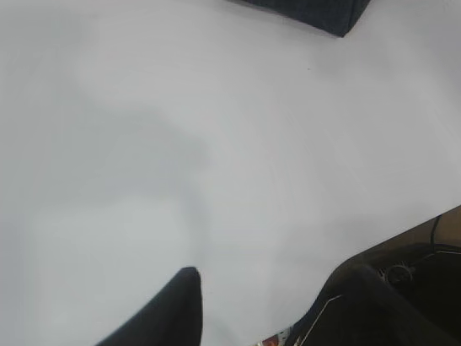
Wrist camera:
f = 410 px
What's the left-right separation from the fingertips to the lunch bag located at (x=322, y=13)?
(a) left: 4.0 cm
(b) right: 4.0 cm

b

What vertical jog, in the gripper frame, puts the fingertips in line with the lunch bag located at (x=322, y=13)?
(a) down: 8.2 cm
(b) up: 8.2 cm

b

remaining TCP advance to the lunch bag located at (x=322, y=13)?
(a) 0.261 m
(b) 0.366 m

a

